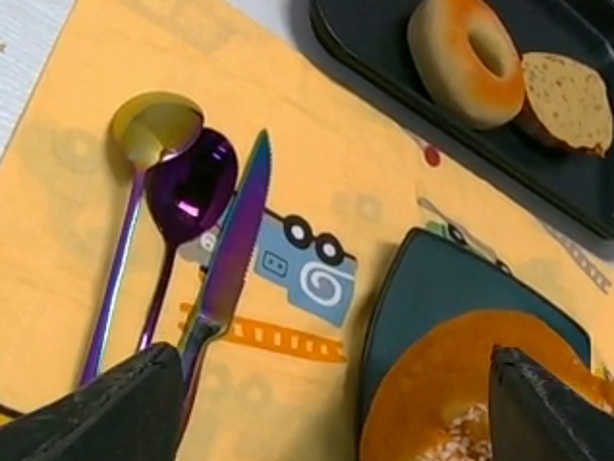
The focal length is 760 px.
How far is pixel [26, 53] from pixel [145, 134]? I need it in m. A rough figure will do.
0.06 meters
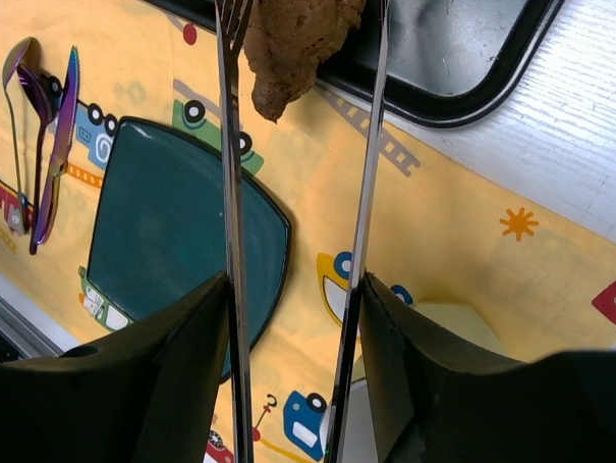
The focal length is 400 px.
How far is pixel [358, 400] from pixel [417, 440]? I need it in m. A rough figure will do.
0.11 meters
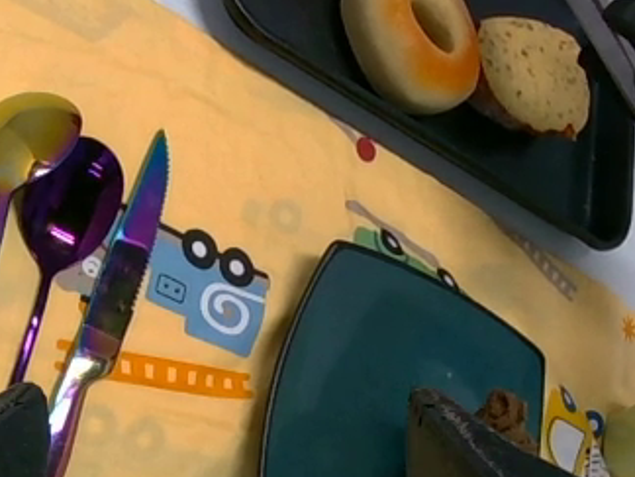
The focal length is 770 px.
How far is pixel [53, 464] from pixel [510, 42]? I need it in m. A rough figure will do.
0.38 meters
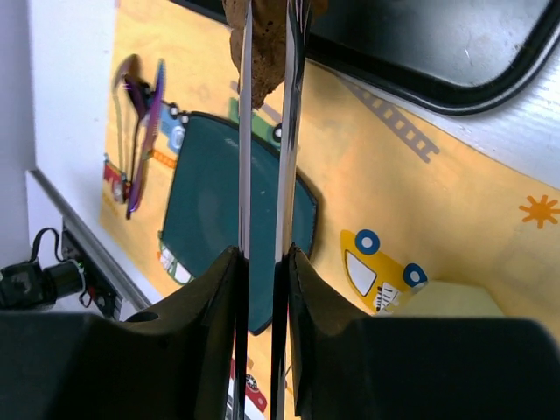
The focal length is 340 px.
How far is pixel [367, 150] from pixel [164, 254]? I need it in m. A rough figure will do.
0.32 meters
